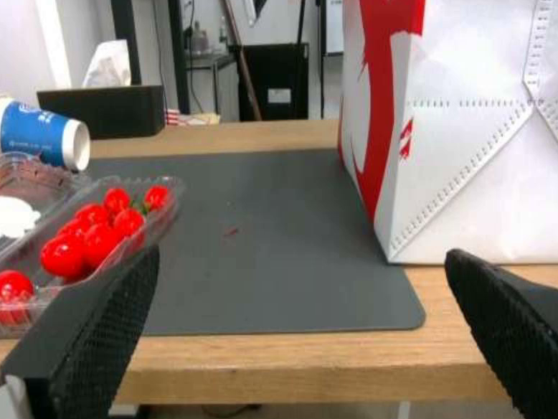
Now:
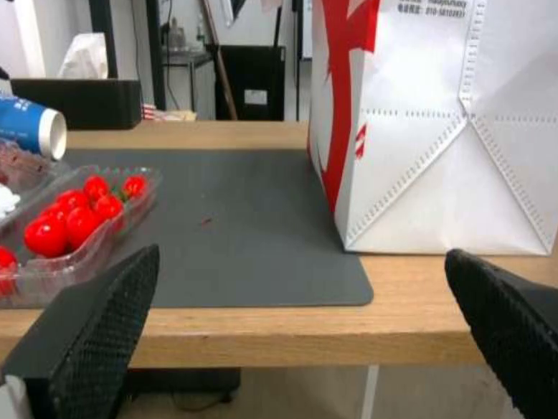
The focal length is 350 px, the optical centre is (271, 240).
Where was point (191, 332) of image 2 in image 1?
[218, 365]
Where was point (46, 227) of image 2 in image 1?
[64, 246]
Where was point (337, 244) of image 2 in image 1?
[378, 255]
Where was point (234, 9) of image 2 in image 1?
[256, 8]
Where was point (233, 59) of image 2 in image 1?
[256, 59]
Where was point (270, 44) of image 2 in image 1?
[294, 41]
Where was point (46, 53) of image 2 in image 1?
[72, 64]
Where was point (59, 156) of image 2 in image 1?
[82, 168]
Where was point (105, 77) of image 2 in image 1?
[128, 84]
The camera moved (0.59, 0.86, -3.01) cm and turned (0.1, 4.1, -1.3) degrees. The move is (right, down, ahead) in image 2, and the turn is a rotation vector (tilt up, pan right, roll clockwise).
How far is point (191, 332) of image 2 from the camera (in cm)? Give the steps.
In image 1: (218, 365)
Lens distortion: small, but non-square pixels can throw off triangulation
Estimated depth ≈ 23.2 cm
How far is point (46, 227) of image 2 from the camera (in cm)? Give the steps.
In image 1: (64, 246)
Lens distortion: small
Corrected for the turn = (64, 246) rotated by (-0.1, -4.1, 1.3) degrees = (29, 242)
Disparity in x = 29 − 46 = -17 px
Pixels from centre = 29 − 271 = -242 px
Depth = (focal length × move right − pixels from centre × move ahead) / disparity = (350 × 0.59 − (-242) × (-3.01)) / (-17) = (206.5 − 728.42) / (-17) = -521.92 / (-17) = 30.7 cm
